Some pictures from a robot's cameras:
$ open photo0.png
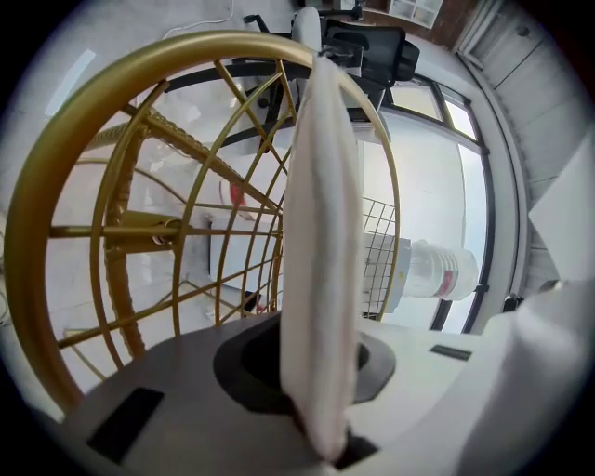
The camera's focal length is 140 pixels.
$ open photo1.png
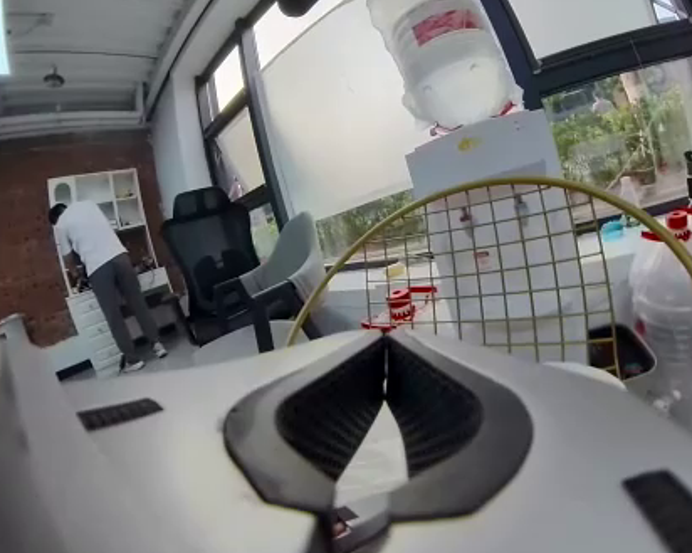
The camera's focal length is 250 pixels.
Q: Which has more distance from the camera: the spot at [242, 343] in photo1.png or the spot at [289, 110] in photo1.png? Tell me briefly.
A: It's the spot at [289, 110] in photo1.png.
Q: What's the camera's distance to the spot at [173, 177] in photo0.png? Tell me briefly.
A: 15.5 inches from the camera.
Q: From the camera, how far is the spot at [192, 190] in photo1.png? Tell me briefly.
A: That's 53.4 inches.
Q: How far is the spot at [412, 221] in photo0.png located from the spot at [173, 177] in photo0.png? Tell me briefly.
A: Estimated: 63.0 inches.
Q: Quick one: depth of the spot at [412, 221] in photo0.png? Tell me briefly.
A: About 40.2 inches from the camera.
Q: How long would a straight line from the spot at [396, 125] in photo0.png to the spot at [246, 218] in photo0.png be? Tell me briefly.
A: approx 65.3 inches
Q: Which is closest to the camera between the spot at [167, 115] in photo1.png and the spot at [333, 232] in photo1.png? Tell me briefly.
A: Pretty sure it's the spot at [333, 232] in photo1.png.
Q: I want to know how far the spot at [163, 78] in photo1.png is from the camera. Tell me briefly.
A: Roughly 74.0 inches from the viewpoint.
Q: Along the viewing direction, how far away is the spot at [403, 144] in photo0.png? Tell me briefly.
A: Roughly 39.6 inches from the viewpoint.
